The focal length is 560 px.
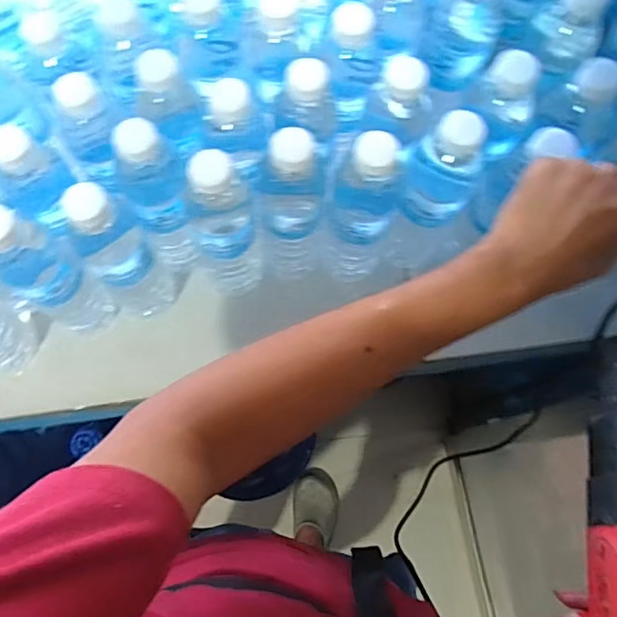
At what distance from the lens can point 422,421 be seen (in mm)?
1356

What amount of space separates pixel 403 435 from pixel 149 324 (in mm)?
906

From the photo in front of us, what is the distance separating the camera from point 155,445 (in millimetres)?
282

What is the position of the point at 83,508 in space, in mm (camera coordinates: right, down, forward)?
(-96, 85, 228)

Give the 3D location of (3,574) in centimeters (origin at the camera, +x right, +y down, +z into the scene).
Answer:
(-10.7, 9.4, 18.4)

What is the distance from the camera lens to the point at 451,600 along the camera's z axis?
127.2cm

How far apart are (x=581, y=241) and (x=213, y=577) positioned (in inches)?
13.97

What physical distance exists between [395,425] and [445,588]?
393 mm

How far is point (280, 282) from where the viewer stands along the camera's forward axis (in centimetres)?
60.3

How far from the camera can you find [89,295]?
0.561m

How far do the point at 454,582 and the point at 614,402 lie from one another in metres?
1.095

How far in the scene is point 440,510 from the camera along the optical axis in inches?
52.04

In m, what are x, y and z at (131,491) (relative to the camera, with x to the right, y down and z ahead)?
(-0.081, 0.084, 0.244)

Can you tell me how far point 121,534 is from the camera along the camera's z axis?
0.731 feet

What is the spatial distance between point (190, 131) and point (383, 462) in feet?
3.497

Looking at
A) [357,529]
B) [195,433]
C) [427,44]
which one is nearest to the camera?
[195,433]

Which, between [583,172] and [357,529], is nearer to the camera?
[583,172]

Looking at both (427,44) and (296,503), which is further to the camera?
(296,503)

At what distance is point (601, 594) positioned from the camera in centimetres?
31.7

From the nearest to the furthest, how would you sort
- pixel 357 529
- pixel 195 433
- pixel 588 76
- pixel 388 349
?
pixel 195 433, pixel 388 349, pixel 588 76, pixel 357 529

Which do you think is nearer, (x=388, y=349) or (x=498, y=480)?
(x=388, y=349)

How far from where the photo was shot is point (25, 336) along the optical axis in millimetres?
559

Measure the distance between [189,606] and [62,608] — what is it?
0.178m
